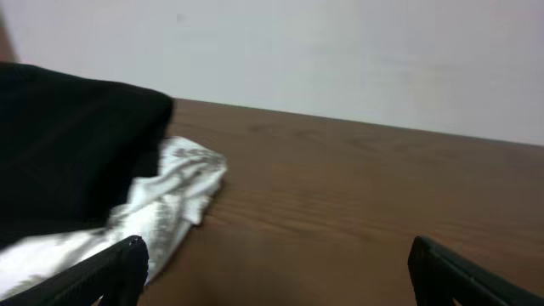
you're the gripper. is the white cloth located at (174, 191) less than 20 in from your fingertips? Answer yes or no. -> Yes
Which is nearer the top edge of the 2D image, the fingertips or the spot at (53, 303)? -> The fingertips
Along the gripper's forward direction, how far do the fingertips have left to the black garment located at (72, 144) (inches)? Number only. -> 4.1
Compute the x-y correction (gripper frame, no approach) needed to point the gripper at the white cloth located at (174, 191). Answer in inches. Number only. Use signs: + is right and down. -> -3.6, 2.8
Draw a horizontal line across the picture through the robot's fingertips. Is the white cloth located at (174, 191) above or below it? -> Above
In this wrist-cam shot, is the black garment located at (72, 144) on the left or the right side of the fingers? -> left
